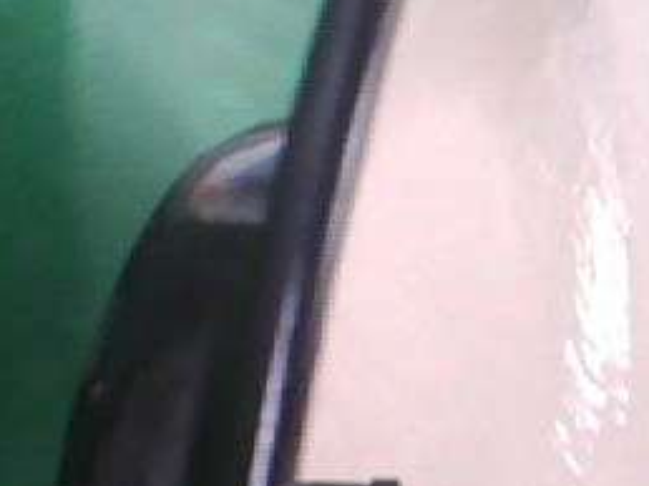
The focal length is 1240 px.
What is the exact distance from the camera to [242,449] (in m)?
0.090

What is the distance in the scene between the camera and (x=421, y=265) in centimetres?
18.8

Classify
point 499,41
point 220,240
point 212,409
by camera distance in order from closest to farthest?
point 212,409 < point 499,41 < point 220,240

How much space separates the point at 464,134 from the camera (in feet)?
0.631

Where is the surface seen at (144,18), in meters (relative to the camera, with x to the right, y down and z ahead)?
(-0.050, -0.063, 0.346)

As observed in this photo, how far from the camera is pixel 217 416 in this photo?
0.304ft

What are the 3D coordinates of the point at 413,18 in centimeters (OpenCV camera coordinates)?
(1.1, -2.7, 15.4)

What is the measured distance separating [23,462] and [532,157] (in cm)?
13.8

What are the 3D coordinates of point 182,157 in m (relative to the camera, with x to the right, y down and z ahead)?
(-0.039, -0.024, 0.344)

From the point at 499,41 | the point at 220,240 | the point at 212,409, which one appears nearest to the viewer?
the point at 212,409

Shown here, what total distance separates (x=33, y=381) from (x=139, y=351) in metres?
0.095

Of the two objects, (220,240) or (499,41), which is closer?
(499,41)

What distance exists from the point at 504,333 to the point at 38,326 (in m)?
0.128

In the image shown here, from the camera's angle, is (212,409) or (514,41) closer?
(212,409)

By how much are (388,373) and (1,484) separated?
0.128 metres

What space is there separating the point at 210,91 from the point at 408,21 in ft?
0.686

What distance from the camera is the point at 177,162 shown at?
1.124 ft

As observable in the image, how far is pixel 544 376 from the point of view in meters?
0.228

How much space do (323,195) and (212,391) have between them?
0.68 inches

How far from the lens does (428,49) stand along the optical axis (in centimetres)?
16.9

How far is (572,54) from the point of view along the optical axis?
8.23 inches

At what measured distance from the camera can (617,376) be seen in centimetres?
24.5
